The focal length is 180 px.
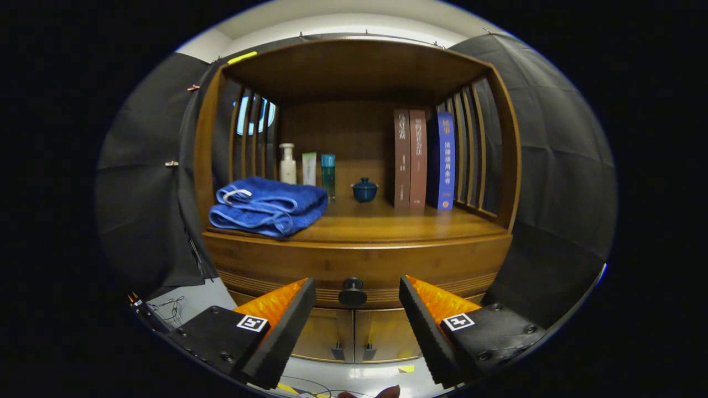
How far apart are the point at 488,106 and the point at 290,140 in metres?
0.991

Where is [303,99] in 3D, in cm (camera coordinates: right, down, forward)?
(-17.4, -39.2, 46.5)

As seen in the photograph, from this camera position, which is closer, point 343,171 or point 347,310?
point 347,310

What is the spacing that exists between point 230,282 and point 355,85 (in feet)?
1.944

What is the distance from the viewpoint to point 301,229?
0.264m

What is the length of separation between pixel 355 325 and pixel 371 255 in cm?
16.0

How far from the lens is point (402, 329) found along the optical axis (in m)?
0.247

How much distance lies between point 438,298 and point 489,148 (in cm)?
92.8

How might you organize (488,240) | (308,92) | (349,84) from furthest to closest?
(308,92) > (349,84) > (488,240)

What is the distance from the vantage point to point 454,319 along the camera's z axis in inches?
2.47

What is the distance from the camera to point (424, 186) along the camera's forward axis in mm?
397

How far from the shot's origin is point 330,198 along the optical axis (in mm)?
477

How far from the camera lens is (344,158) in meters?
0.537

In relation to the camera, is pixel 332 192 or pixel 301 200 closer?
pixel 301 200

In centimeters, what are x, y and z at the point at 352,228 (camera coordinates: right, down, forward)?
(-0.9, 3.9, 27.6)

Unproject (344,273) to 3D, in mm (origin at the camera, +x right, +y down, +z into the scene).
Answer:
(-18, 102, 226)

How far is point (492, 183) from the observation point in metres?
0.698

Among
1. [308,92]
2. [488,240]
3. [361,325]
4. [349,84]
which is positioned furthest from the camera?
[308,92]

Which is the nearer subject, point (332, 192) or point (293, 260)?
point (293, 260)

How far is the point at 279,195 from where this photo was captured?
26.8 centimetres

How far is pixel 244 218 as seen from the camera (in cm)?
23.3

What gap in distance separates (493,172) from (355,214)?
764 mm

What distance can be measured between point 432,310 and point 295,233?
0.215 m
